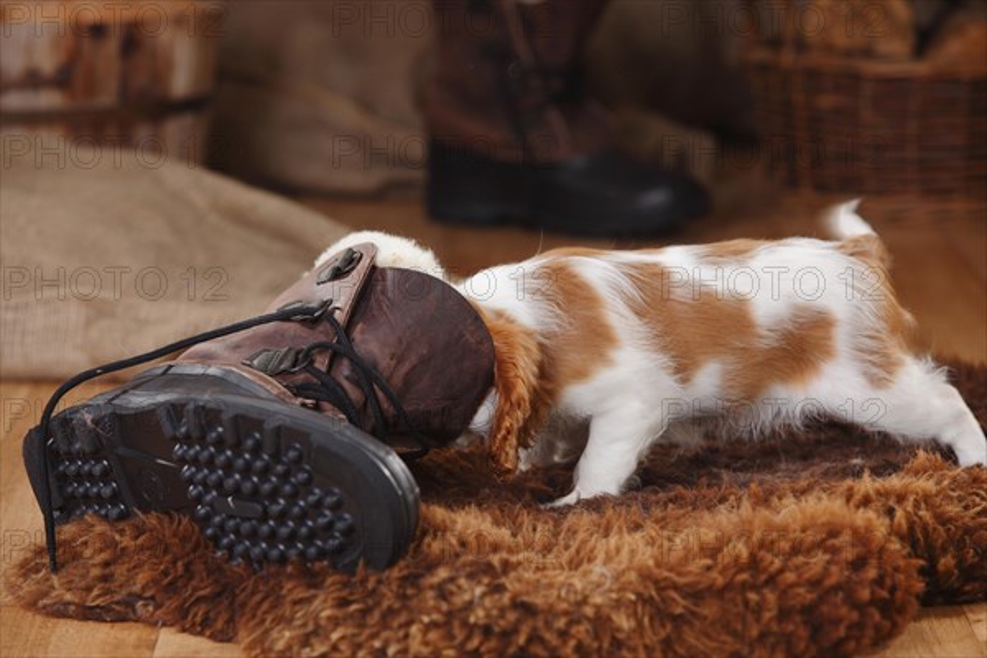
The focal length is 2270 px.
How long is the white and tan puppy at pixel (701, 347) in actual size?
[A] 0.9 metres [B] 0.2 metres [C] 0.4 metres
C

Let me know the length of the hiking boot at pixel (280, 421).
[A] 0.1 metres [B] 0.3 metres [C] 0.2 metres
B

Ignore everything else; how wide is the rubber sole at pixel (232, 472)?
0.1 metres

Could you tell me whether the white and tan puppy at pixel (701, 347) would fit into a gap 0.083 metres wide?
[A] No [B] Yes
A

